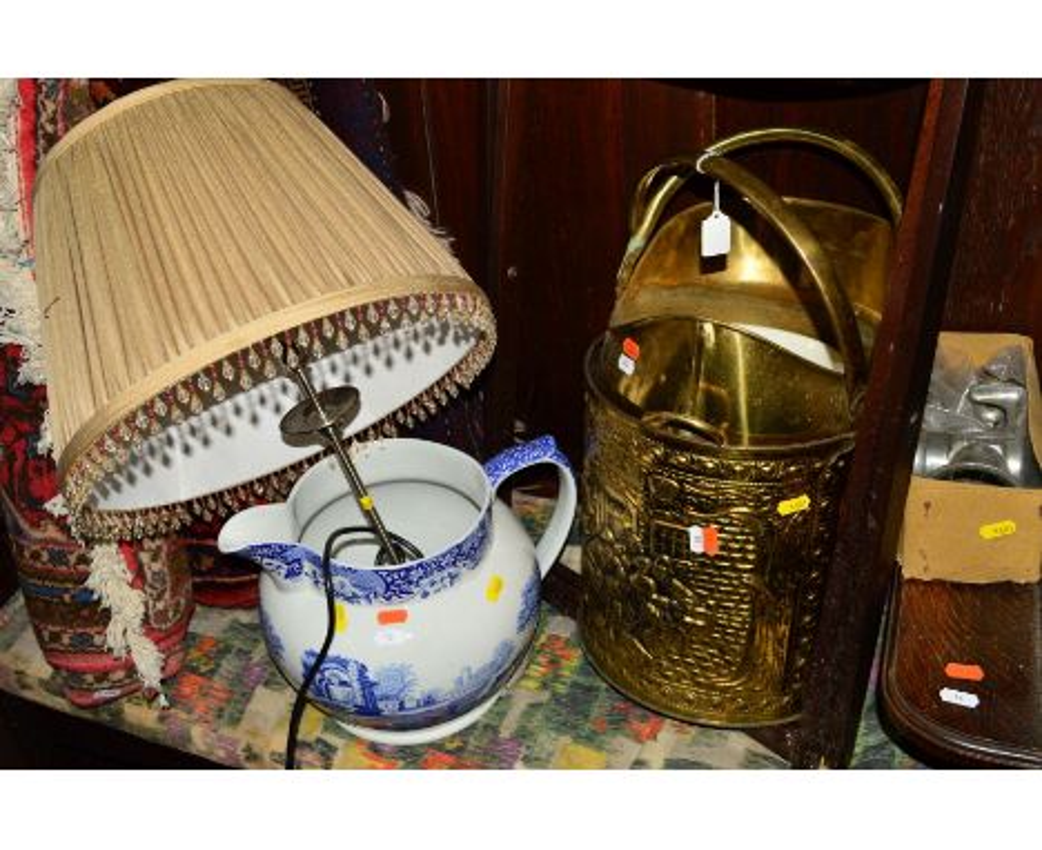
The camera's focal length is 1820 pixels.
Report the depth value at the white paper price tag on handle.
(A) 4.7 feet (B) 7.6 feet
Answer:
(A) 4.7 feet
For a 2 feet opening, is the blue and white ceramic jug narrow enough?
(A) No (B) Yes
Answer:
(B) Yes
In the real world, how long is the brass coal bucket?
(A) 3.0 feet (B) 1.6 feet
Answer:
(B) 1.6 feet
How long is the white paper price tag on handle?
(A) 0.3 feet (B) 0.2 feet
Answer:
(B) 0.2 feet
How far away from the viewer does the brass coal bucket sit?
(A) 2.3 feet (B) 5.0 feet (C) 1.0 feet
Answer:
(B) 5.0 feet
